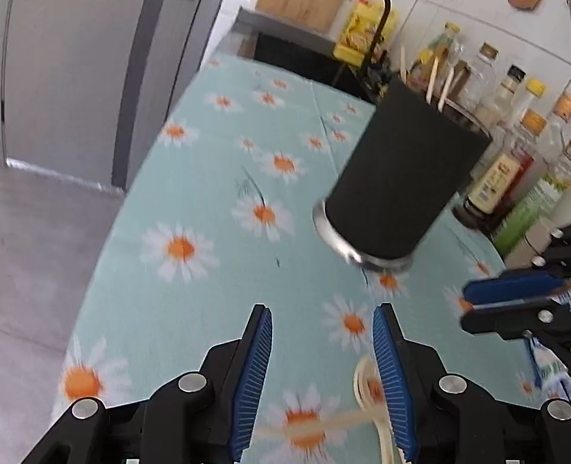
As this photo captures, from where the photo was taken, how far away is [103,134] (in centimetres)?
134.1

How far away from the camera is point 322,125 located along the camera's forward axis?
58.1cm

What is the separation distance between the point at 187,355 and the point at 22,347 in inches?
42.42

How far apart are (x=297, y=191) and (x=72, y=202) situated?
137.7 cm

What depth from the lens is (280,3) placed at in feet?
3.33

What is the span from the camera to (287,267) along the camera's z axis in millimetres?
308

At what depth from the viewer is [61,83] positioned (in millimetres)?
1166

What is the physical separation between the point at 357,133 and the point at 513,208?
29.3cm

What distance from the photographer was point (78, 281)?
116.8cm

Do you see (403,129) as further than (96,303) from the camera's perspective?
Yes

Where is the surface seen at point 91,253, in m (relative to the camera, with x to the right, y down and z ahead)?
(-0.757, 0.083, 1.276)

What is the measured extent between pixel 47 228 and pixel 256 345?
1502 mm

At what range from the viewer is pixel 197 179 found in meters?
0.35

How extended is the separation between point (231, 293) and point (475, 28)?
2.764 feet

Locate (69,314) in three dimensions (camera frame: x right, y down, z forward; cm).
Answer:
(-74.0, 27.9, 106.5)

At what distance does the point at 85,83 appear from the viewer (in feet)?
3.88

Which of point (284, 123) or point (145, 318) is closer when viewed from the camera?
point (145, 318)

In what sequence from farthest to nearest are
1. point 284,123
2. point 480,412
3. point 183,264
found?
1. point 284,123
2. point 183,264
3. point 480,412

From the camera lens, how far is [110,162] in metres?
1.43

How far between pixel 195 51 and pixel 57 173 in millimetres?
871

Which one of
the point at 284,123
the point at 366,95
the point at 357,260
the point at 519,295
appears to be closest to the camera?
the point at 519,295

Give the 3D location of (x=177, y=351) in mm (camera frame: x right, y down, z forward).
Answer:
(-69, 75, 216)

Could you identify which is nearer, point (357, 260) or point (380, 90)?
point (357, 260)
